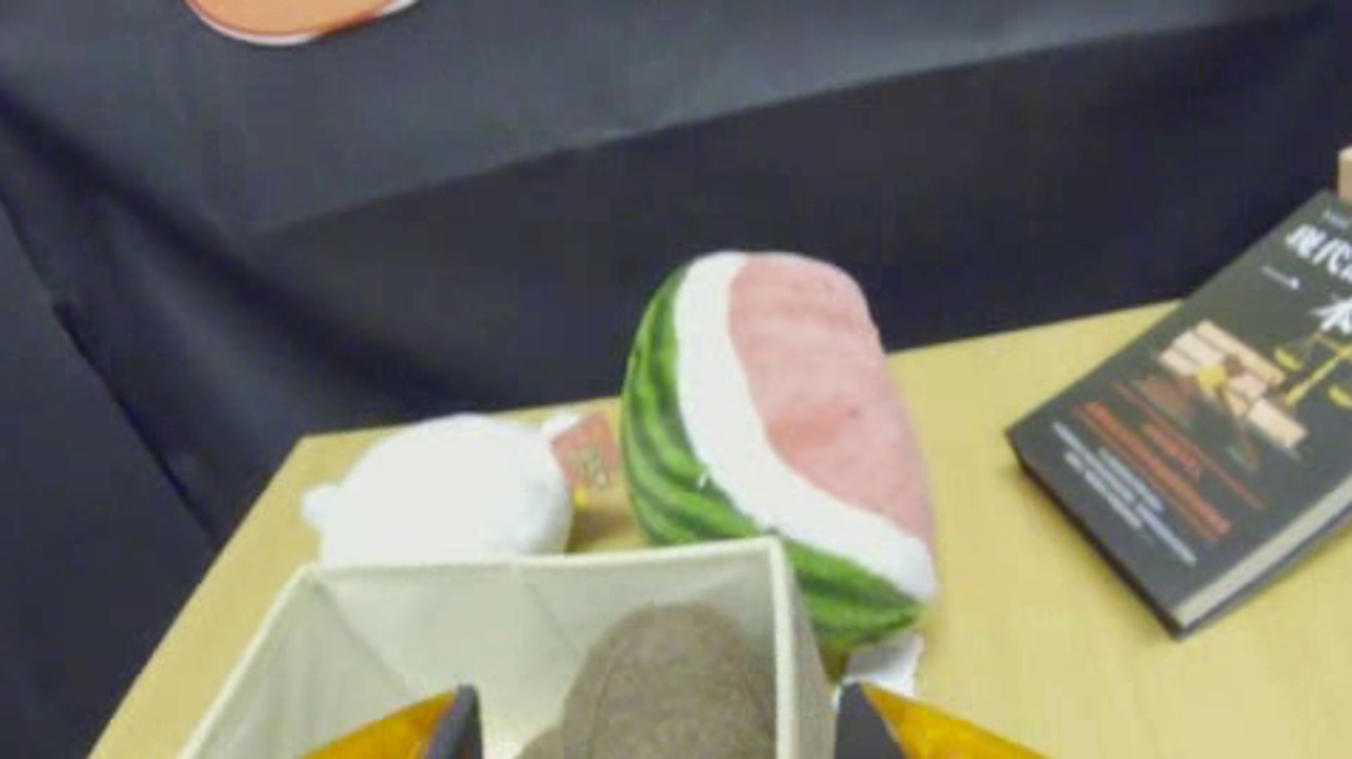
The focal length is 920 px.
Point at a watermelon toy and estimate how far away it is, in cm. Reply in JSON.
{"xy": [761, 412], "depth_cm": 40.9}
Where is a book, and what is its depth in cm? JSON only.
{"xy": [1240, 426], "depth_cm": 39.5}
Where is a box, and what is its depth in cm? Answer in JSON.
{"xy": [384, 632], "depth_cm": 33.3}
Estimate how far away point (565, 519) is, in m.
0.48
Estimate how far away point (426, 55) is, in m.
0.66
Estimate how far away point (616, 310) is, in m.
0.75
